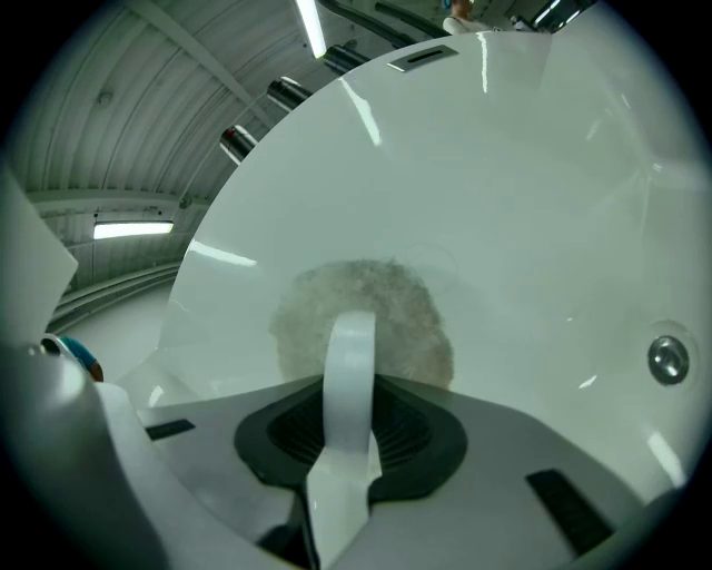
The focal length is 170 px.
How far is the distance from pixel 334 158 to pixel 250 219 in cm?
10.7

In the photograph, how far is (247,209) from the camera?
0.498ft

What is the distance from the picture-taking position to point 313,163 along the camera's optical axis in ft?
0.438

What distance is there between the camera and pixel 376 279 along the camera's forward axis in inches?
5.04

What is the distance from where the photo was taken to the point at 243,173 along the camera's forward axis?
144mm

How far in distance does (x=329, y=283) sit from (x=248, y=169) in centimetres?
16.7

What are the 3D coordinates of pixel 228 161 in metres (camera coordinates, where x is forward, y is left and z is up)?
(1.791, 2.026, 2.060)

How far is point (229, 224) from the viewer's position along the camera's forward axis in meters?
0.158

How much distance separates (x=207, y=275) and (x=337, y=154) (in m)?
0.216

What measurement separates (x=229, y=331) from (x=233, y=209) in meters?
0.151

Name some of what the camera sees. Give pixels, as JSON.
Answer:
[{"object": "drain", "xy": [669, 357]}]

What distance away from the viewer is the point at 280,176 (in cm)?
14.0

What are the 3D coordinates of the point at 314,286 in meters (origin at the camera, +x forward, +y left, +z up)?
(0.131, 0.036, 0.006)

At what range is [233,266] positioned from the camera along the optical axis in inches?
6.59

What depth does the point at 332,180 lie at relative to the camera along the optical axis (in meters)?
0.135
